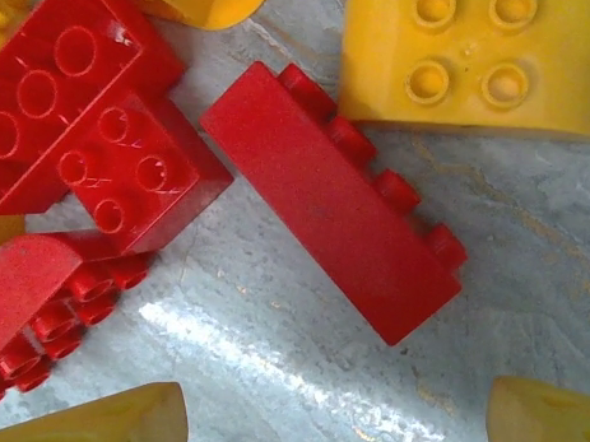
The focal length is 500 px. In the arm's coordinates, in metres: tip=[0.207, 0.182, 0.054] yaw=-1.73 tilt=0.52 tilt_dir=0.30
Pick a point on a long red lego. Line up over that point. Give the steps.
Long red lego: at (330, 198)
Going straight down, the gripper lands at: (374, 351)
Offset right in the image ≈ -0.002 m
Offset up in the image ≈ 0.039 m
Image right, in the arm's axes = (cos(yaw), sin(yaw)) = (cos(-1.73), sin(-1.73)) = (-0.159, -0.987)
Image up, in the arm's axes = (-sin(yaw), cos(yaw)) = (0.987, -0.159)
Move = offset right × image right + offset up × image up = -0.002 × (-0.159, -0.987) + 0.039 × (0.987, -0.159) = (0.039, -0.004) m
Goal = tip + move = (0.207, 0.182) + (0.039, -0.004) = (0.246, 0.178) m
Length of the move = √(0.039² + (-0.004)²) = 0.039 m
Lined up before the move (within 0.02 m)? 0.039 ≥ 0.02, so no
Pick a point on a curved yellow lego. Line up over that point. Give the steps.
Curved yellow lego: at (478, 56)
Going straight down, the gripper lands at: (374, 351)
Offset right in the image ≈ 0.028 m
Offset up in the image ≈ 0.068 m
Image right, in the arm's axes = (cos(yaw), sin(yaw)) = (cos(-1.73), sin(-1.73)) = (-0.159, -0.987)
Image up, in the arm's axes = (-sin(yaw), cos(yaw)) = (0.987, -0.159)
Move = offset right × image right + offset up × image up = 0.028 × (-0.159, -0.987) + 0.068 × (0.987, -0.159) = (0.063, -0.038) m
Goal = tip + move = (0.207, 0.182) + (0.063, -0.038) = (0.270, 0.144) m
Length of the move = √(0.063² + (-0.038)²) = 0.074 m
Lined up before the move (within 0.02 m)? 0.074 ≥ 0.02, so no
